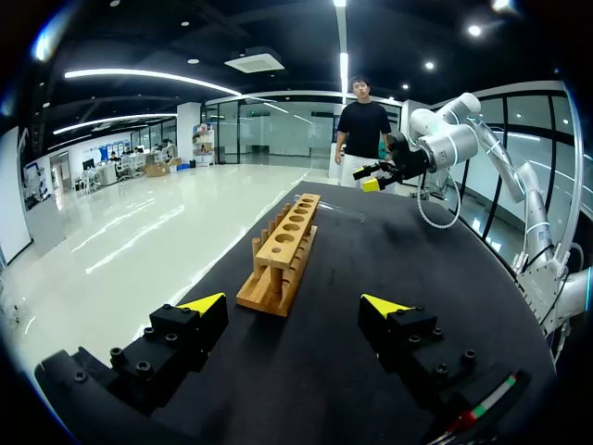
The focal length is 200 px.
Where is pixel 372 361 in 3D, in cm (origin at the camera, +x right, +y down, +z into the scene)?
(7.8, 14.6, 16.5)

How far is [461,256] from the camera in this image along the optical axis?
356mm

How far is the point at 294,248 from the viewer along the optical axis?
8.61 inches

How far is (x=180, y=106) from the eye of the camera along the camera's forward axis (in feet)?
15.176

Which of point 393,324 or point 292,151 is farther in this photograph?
point 292,151

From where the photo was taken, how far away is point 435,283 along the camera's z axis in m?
0.277

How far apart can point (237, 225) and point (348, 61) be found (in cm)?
358.5

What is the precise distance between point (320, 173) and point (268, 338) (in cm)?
460.7

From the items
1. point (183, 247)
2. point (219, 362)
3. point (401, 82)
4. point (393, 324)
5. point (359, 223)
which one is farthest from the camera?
point (401, 82)

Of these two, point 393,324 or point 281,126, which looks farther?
point 281,126

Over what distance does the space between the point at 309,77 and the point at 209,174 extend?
3.594 metres

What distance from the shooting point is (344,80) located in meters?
3.345

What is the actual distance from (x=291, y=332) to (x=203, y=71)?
4971 millimetres

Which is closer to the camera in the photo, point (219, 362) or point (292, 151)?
point (219, 362)

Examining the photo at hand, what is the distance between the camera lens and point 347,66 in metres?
2.850

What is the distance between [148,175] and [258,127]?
12.713ft

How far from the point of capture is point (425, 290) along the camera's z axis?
26.3 centimetres

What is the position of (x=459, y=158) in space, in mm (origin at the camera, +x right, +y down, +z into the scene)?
(419, -178, 367)

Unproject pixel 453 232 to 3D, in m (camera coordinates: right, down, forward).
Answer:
(0.487, 0.019, 0.484)

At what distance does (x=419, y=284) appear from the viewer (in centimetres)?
27.9

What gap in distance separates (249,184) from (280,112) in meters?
2.927

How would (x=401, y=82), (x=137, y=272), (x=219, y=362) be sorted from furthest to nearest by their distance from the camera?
(x=401, y=82), (x=137, y=272), (x=219, y=362)

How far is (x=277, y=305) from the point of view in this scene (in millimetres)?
225
